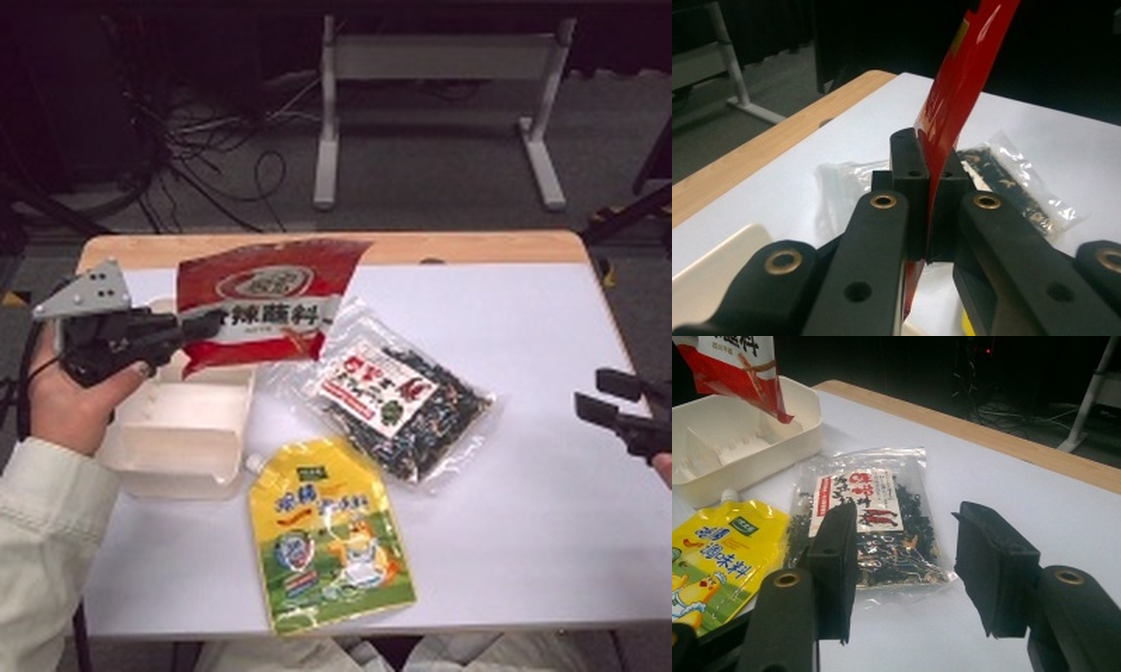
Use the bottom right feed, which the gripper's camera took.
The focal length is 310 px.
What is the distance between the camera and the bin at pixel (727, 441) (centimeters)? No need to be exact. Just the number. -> 49
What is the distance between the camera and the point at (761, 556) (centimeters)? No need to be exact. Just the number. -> 32
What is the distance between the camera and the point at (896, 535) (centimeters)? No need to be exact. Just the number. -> 32
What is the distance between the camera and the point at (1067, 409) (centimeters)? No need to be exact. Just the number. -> 192
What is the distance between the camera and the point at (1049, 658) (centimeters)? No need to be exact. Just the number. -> 6
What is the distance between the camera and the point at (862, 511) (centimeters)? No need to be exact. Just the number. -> 35
